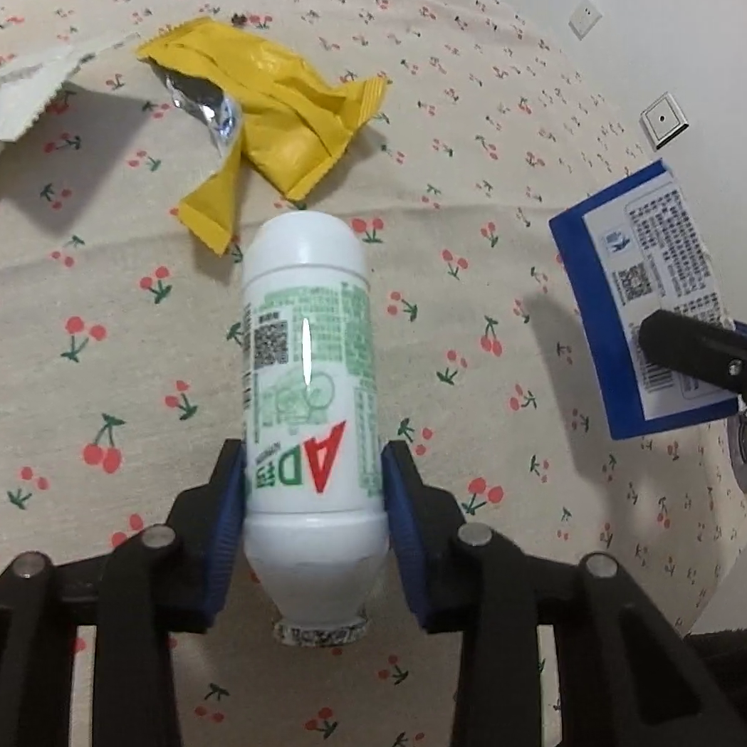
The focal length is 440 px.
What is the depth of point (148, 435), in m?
0.123
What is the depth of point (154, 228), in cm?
14.6
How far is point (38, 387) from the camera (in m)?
0.118
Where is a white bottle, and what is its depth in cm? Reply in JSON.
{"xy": [314, 521], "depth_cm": 9.1}
